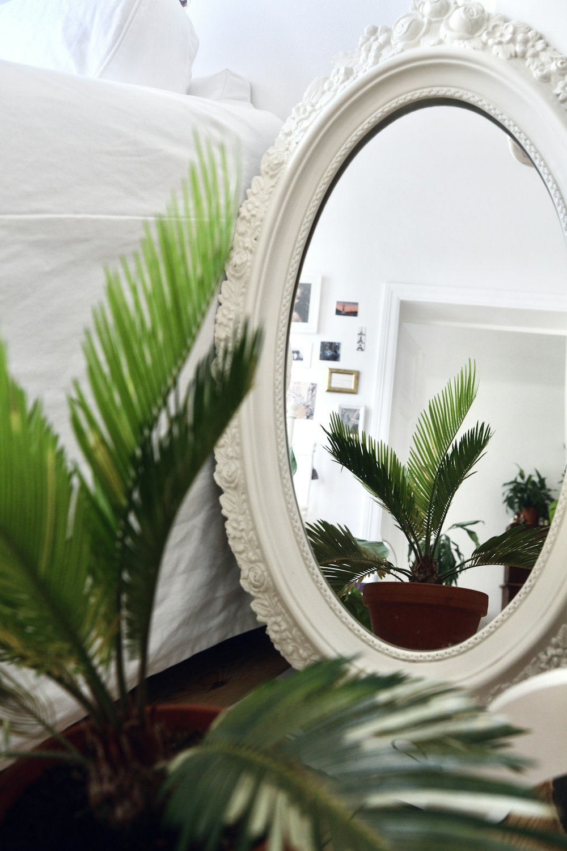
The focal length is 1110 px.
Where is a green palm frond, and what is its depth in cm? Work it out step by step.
Position in the image: (151, 391)
Edges: (122, 692), (198, 144)
Size in the image = sqrt((198 - 122)**2 + (692 - 144)**2) = 553 px
Physical size ~ 40.0 cm
Depth = focal length * physical size / size in the image = 1110 * 40.0 / 553 = 80.3 cm
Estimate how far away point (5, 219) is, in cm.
114.8
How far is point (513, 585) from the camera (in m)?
1.168
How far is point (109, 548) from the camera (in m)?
0.810
